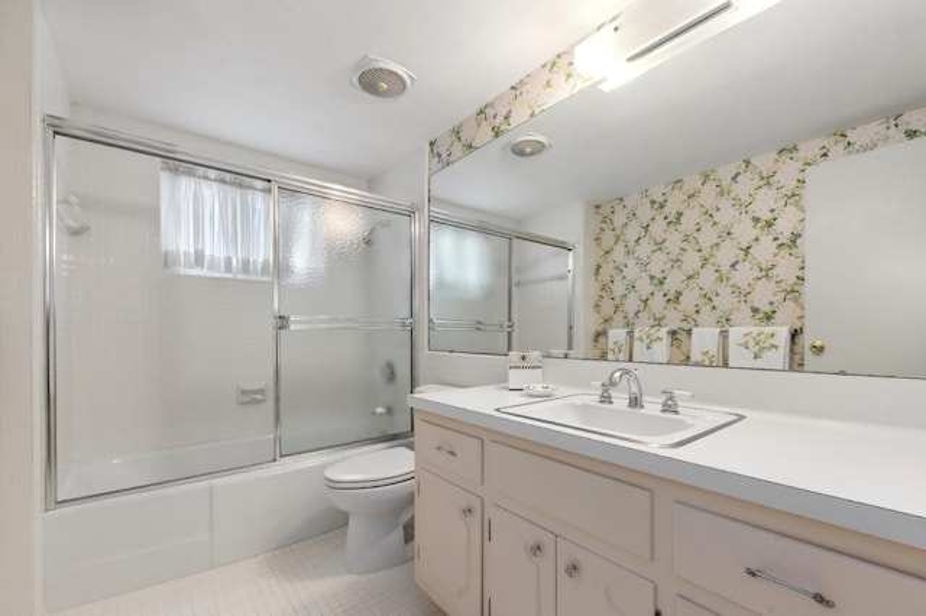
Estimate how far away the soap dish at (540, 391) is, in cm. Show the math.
Endpoints: (522, 390), (557, 390)
True size ~ 12.3 cm
Size in pixels = 557 - 522 = 35 px
Focal length ~ 400 px
Depth = focal length * true size / size in pixels = 400 * 12.3 / 35 = 140.6 cm
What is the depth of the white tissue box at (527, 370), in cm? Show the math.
Endpoints: (521, 352), (521, 390)
True size ~ 15.2 cm
Size in pixels = 390 - 352 = 38 px
Depth = focal length * true size / size in pixels = 400 * 15.2 / 38 = 160.0 cm
